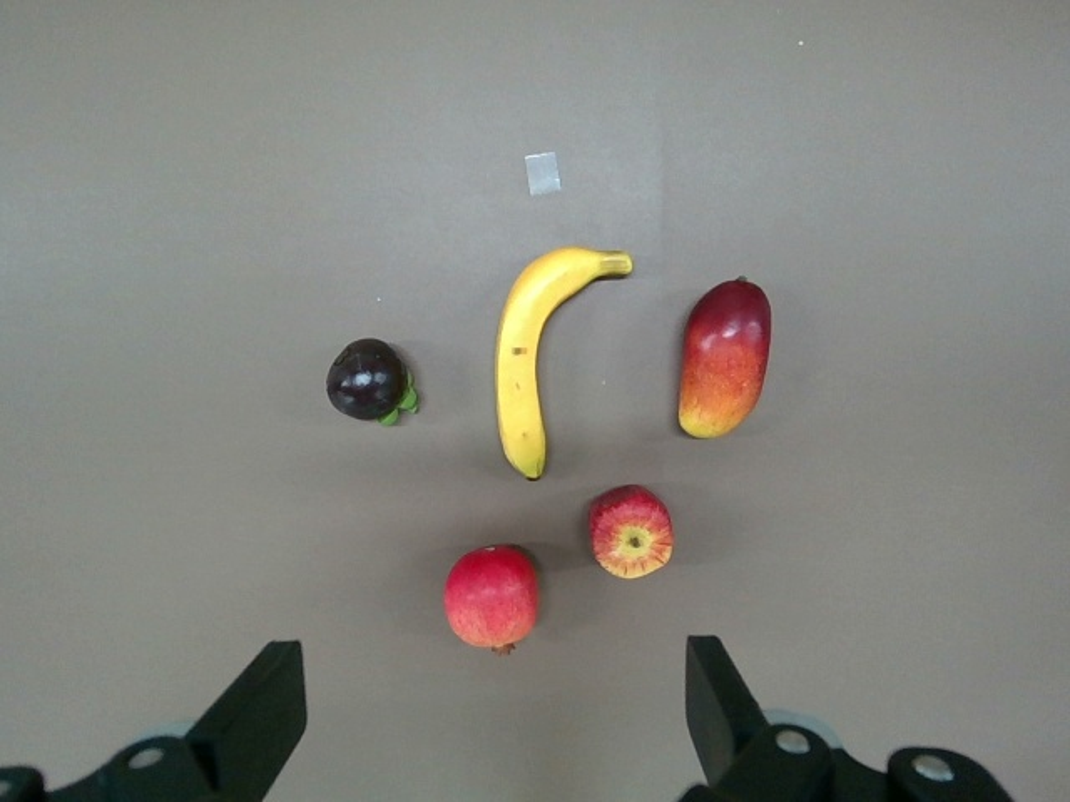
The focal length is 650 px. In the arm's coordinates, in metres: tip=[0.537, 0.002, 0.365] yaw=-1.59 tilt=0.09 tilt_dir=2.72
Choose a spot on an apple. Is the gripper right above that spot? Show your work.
Apple: at (629, 522)
Where the gripper would land: (543, 407)
Error right in the picture ≈ 0.065 m
Error up in the picture ≈ -0.078 m
Picture right, in the arm's axes = (cos(yaw), sin(yaw)) = (cos(-1.59), sin(-1.59)) = (-0.019, -1.000)
Picture up, in the arm's axes = (-sin(yaw), cos(yaw)) = (1.000, -0.019)
Move = error right × picture right + error up × picture up = 0.065 × (-0.019, -1.000) + (-0.078) × (1.000, -0.019) = (-0.079, -0.064) m
Target = tip + move = (0.537, 0.002) + (-0.079, -0.064) = (0.458, -0.062) m
Distance to move = √((-0.079)² + (-0.064)²) = 0.102 m
Lined up (within 0.02 m)? 0.102 ≥ 0.02, so no
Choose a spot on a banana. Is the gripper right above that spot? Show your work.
Banana: at (562, 271)
Where the gripper would land: (543, 407)
Error right in the picture ≈ 0.017 m
Error up in the picture ≈ 0.107 m
Picture right, in the arm's axes = (cos(yaw), sin(yaw)) = (cos(-1.59), sin(-1.59)) = (-0.019, -1.000)
Picture up, in the arm's axes = (-sin(yaw), cos(yaw)) = (1.000, -0.019)
Move = error right × picture right + error up × picture up = 0.017 × (-0.019, -1.000) + 0.107 × (1.000, -0.019) = (0.107, -0.019) m
Target = tip + move = (0.537, 0.002) + (0.107, -0.019) = (0.644, -0.017) m
Distance to move = √(0.107² + (-0.019)²) = 0.109 m
Lined up (within 0.02 m)? 0.109 ≥ 0.02, so no
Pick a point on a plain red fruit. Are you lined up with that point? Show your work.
Plain red fruit: at (492, 585)
Where the gripper would land: (543, 407)
Error right in the picture ≈ -0.039 m
Error up in the picture ≈ -0.126 m
Picture right, in the arm's axes = (cos(yaw), sin(yaw)) = (cos(-1.59), sin(-1.59)) = (-0.019, -1.000)
Picture up, in the arm's axes = (-sin(yaw), cos(yaw)) = (1.000, -0.019)
Move = error right × picture right + error up × picture up = -0.039 × (-0.019, -1.000) + (-0.126) × (1.000, -0.019) = (-0.125, 0.041) m
Target = tip + move = (0.537, 0.002) + (-0.125, 0.041) = (0.412, 0.043) m
Distance to move = √((-0.125)² + 0.041²) = 0.132 m
Lined up (within 0.02 m)? 0.132 ≥ 0.02, so no
